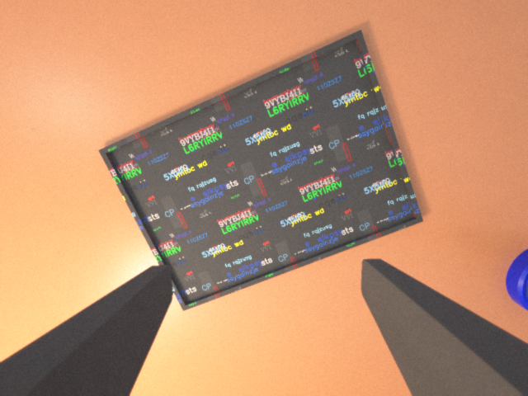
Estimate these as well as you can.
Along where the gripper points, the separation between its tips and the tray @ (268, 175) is 22.9 centimetres.
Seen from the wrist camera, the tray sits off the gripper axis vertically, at 0.8 centimetres up.
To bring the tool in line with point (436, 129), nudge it right.
